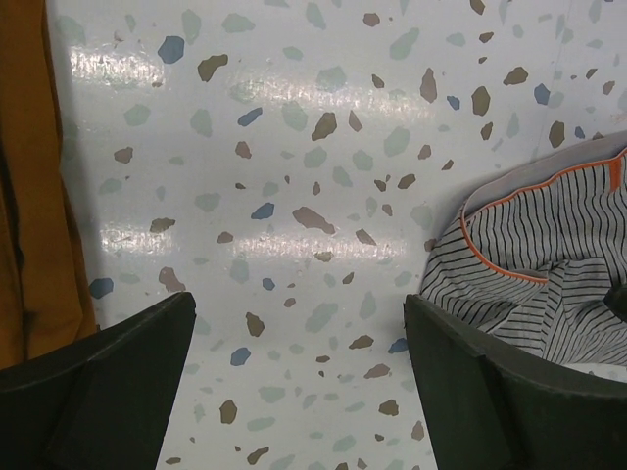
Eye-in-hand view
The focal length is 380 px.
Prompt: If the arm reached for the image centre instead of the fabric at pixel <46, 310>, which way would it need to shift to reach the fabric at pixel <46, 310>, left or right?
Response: Left

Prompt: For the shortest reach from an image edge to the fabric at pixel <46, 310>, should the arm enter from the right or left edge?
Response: Left

